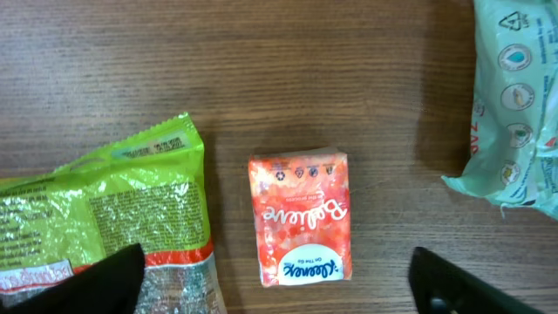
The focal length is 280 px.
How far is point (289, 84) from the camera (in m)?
0.168
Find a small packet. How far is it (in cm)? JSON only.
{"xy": [299, 180], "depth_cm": 14.5}
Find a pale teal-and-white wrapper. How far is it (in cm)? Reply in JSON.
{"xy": [508, 177], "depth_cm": 13.7}
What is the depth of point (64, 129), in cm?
16.8
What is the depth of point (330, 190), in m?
0.148
